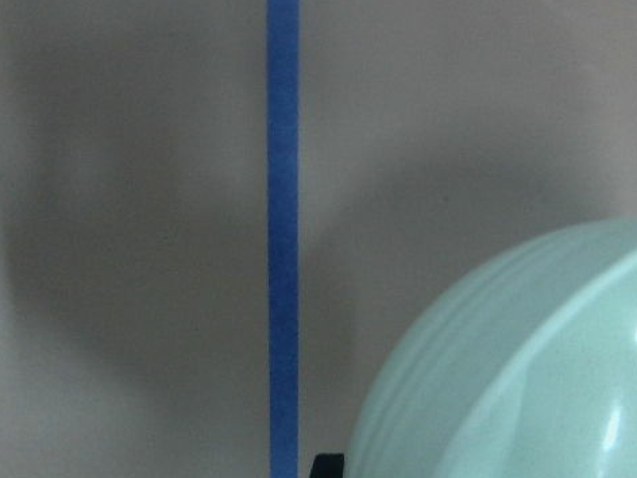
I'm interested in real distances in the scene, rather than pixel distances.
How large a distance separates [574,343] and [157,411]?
12.4 cm

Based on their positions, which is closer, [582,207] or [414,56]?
[414,56]

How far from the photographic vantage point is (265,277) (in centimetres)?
19.5

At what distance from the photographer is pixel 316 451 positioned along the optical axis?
0.681 ft

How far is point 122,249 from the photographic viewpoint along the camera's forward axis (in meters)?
0.184

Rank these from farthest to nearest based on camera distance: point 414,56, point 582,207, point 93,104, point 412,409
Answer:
point 582,207
point 414,56
point 93,104
point 412,409

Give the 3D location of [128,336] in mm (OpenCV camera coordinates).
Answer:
(-57, 30, 187)

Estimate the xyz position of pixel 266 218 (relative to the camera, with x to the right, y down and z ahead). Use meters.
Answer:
(-0.016, -0.006, 0.194)

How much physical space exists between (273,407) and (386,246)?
64mm

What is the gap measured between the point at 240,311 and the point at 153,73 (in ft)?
0.246

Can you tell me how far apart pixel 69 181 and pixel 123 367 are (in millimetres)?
58

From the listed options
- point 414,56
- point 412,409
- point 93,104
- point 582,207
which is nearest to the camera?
point 412,409

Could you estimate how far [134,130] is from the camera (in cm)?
18.1

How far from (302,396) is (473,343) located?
0.100 metres

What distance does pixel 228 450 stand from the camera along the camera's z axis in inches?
7.80

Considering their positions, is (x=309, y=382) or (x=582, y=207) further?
(x=582, y=207)

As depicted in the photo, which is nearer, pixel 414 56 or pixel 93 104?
pixel 93 104

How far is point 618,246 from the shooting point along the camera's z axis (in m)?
0.116

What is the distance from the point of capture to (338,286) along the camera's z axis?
0.203 m

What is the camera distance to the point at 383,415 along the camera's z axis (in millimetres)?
124

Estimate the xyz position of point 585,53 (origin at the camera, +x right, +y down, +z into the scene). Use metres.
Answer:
(0.090, -0.063, 0.218)

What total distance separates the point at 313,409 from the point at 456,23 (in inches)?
5.22

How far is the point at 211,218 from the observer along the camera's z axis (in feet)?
0.622
